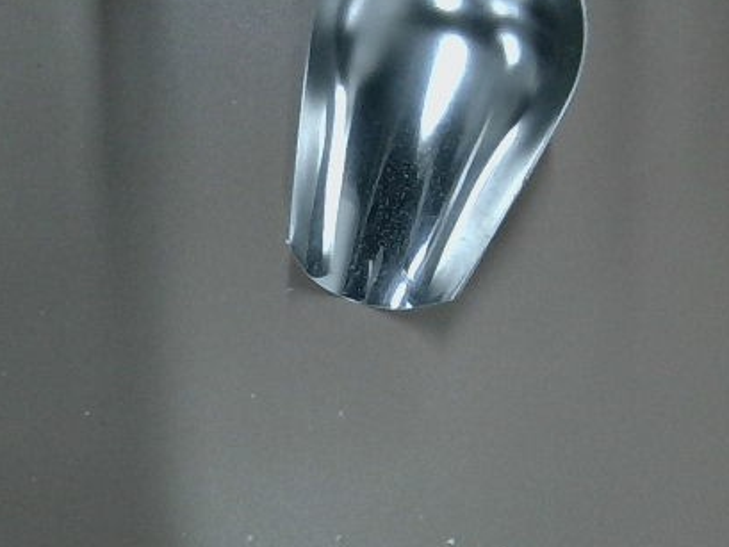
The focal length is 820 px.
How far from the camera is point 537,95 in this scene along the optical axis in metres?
0.31

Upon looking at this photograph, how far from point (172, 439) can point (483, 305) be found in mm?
137

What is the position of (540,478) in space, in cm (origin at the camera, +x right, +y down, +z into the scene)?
(7.2, 8.4, 33.9)

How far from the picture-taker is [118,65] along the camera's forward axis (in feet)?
1.07

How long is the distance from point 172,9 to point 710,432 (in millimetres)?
278

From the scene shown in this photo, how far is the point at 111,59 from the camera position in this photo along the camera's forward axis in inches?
12.81

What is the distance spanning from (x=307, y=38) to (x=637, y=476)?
0.22m

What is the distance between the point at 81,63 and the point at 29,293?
0.305 feet

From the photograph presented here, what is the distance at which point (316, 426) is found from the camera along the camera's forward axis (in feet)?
1.08

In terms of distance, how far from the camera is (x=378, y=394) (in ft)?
1.09

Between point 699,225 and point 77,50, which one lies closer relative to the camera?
point 77,50

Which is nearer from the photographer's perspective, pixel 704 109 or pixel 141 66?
pixel 141 66

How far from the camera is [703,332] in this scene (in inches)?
13.72

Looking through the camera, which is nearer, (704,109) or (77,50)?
(77,50)

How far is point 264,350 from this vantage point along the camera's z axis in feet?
1.08

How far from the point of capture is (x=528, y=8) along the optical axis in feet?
1.01

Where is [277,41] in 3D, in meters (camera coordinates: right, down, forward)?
(-0.035, -0.092, 0.333)

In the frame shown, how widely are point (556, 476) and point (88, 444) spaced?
0.19 metres

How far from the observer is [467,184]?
12.38 inches

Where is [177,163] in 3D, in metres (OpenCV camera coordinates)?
(-0.074, -0.044, 0.327)

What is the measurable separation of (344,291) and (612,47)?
0.15m
